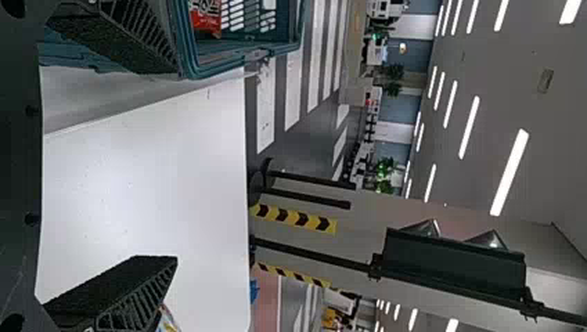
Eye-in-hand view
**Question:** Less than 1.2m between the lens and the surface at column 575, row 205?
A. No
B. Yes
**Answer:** A.

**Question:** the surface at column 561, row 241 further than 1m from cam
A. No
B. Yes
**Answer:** B.

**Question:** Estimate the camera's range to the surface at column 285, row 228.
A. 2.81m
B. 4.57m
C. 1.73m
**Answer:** A.

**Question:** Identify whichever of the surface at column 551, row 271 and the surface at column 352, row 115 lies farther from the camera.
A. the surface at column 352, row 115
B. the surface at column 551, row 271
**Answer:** A.

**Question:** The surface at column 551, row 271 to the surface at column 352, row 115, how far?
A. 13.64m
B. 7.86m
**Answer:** B.

